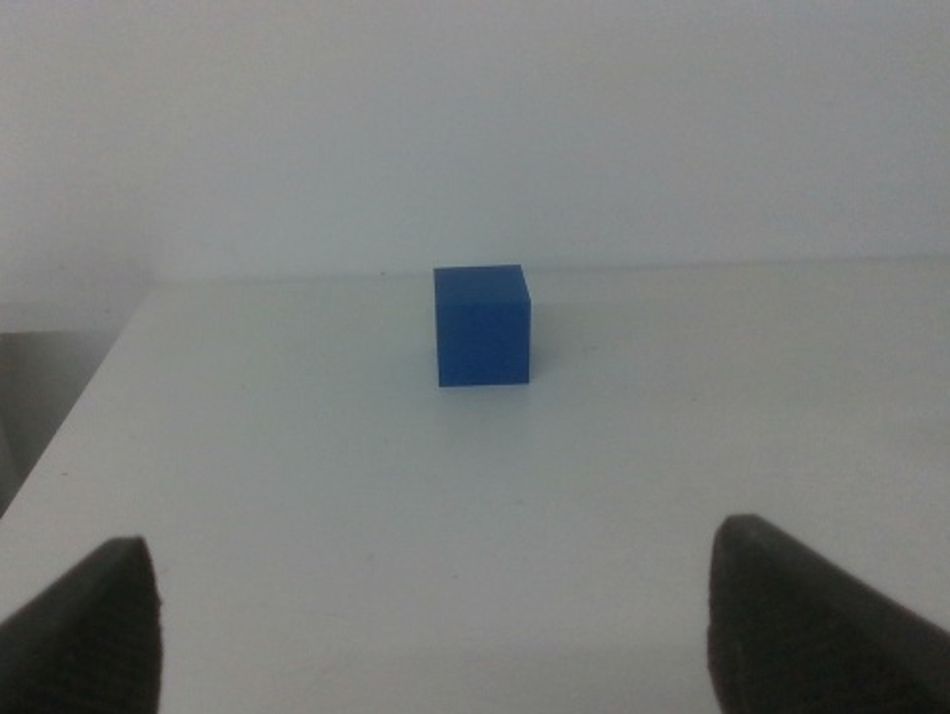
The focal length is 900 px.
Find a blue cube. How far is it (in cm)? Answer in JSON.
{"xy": [482, 293], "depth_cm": 49.1}
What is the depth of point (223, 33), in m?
0.575
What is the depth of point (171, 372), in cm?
54.3
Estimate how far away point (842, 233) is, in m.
0.614
